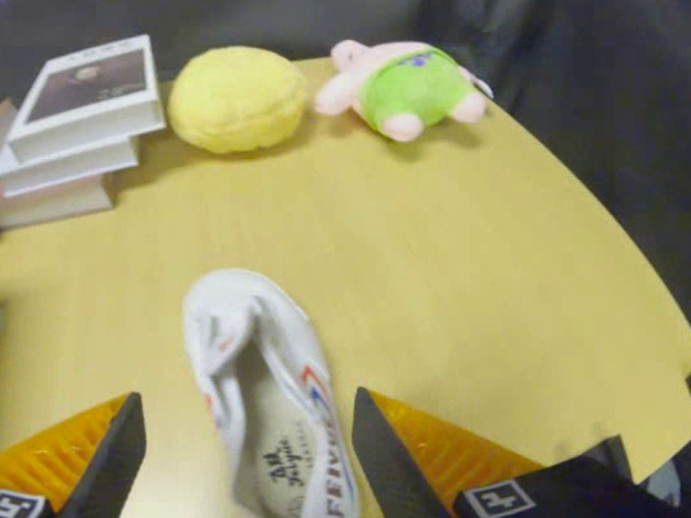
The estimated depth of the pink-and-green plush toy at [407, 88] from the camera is 45 cm.
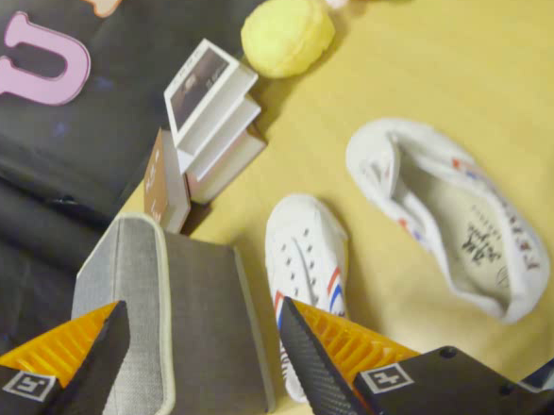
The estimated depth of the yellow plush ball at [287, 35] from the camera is 40 cm.
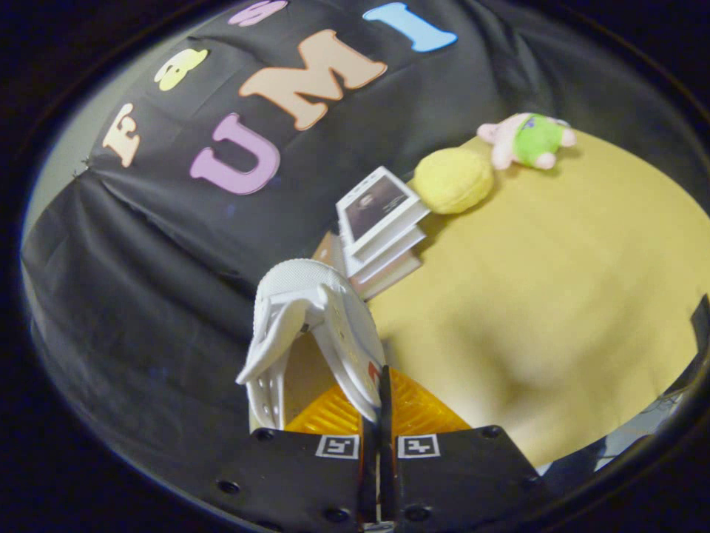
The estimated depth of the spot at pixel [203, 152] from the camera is 69 cm.
